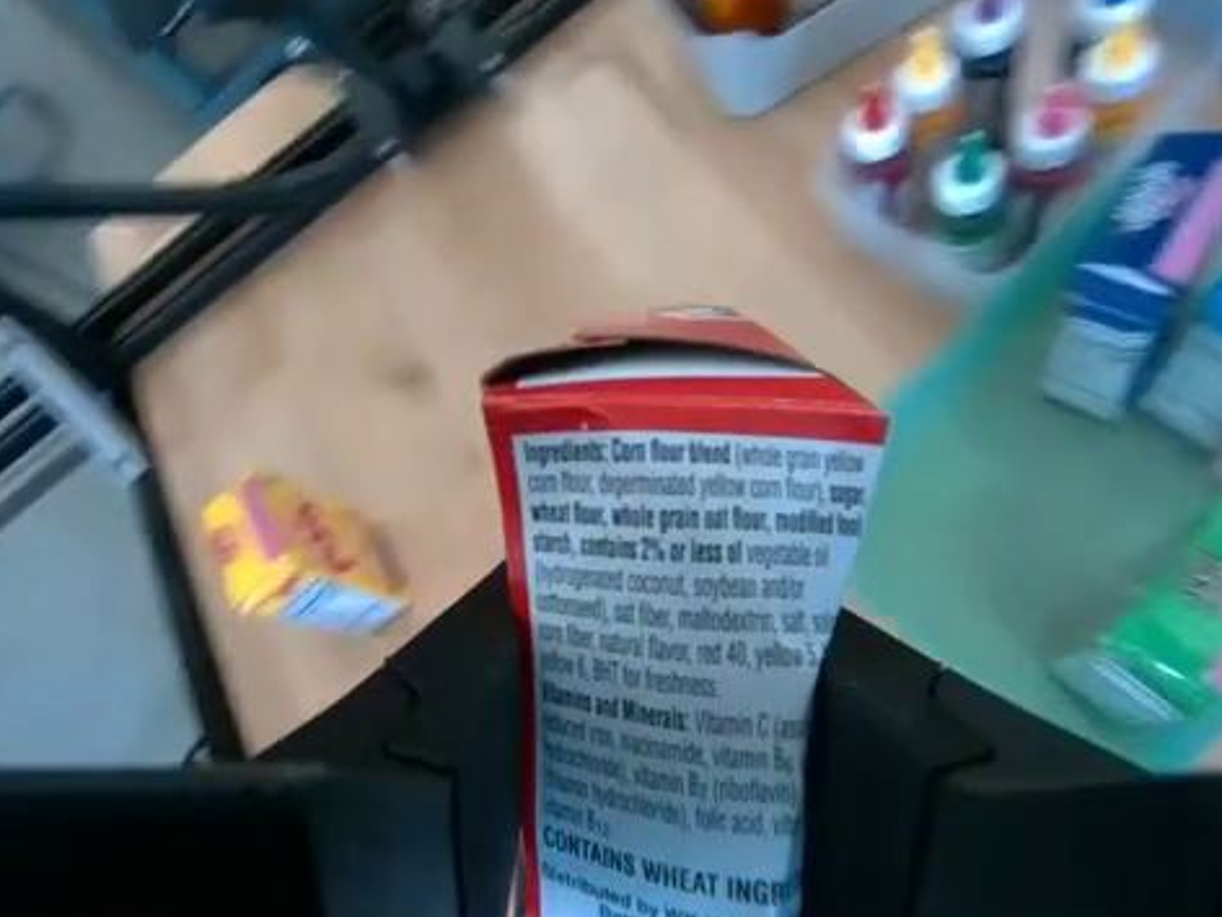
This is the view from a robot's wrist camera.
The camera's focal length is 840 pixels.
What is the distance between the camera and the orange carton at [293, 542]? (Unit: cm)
45.6 centimeters

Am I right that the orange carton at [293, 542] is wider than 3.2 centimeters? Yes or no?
yes

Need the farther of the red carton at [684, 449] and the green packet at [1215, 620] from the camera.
the green packet

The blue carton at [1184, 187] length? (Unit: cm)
13.4 centimeters

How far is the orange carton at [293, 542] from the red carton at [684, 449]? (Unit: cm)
41.2 centimeters

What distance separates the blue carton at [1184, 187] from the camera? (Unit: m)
0.322 meters

